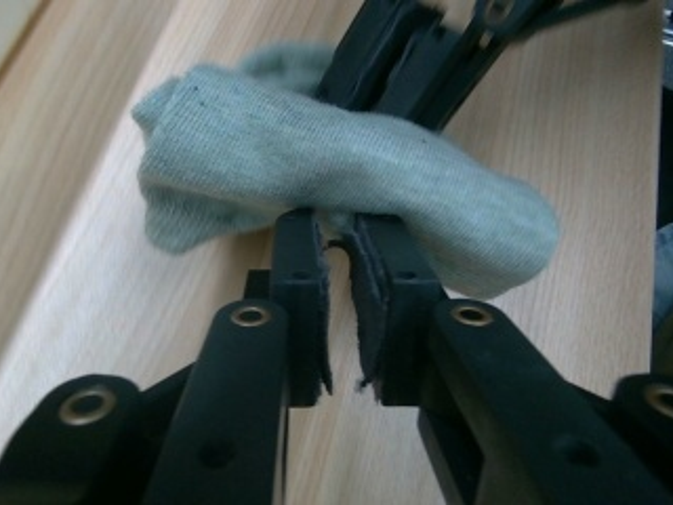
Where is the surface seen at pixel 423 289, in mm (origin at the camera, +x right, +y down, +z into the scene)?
(14, 6, 74)

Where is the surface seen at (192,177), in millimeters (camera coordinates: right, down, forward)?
(-28, -14, 86)

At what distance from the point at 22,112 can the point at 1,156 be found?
17mm

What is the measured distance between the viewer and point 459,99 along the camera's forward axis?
0.354ft

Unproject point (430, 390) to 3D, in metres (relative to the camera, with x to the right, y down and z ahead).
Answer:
(0.016, 0.023, 0.078)

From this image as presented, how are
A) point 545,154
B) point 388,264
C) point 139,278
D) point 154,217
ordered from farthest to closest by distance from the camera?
point 545,154, point 139,278, point 154,217, point 388,264

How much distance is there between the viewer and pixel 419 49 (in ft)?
0.341

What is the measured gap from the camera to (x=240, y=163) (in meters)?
0.087

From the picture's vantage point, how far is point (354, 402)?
0.123 metres

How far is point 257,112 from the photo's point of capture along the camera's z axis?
0.086 m

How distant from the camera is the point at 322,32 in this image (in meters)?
0.164

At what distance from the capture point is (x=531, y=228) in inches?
3.55

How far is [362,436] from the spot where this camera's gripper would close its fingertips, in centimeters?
4.2

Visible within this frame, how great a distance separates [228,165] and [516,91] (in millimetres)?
119

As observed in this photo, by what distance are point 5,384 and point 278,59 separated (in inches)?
4.37

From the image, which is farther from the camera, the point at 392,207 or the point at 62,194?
the point at 62,194

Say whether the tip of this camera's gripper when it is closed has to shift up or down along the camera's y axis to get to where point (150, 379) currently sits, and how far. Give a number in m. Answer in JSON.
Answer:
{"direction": "down", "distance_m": 0.027}

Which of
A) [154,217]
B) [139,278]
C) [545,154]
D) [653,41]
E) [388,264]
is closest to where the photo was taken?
[388,264]

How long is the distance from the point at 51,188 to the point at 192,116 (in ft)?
0.264

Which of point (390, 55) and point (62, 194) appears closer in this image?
point (390, 55)

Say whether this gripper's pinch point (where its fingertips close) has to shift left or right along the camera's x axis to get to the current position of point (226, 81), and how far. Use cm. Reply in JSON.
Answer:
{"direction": "left", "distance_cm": 2.2}

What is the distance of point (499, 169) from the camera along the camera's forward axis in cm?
15.1

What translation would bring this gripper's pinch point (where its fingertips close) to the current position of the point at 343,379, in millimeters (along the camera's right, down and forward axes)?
(1, 27, 11)

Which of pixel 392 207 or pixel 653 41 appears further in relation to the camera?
pixel 653 41

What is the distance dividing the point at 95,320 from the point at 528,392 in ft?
0.368

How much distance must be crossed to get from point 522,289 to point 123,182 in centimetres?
12.6

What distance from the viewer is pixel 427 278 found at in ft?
0.245
